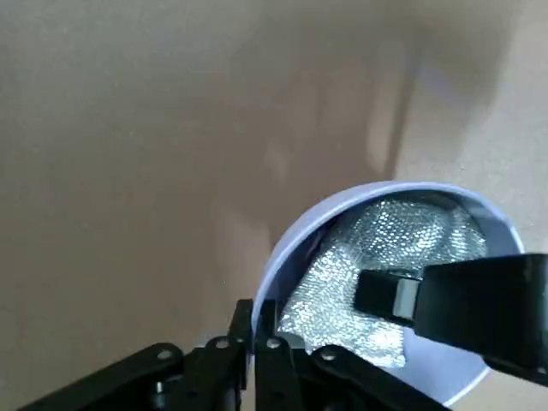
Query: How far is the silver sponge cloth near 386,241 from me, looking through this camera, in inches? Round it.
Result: ~6 inches
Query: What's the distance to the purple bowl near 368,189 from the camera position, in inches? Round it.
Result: ~5 inches
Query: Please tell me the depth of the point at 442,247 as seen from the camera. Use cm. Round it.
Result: ~16 centimeters
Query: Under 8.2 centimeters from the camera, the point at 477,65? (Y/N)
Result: N
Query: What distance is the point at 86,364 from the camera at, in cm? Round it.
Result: ~20 centimeters
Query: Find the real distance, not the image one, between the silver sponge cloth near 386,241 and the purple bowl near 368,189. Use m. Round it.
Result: ~0.04 meters
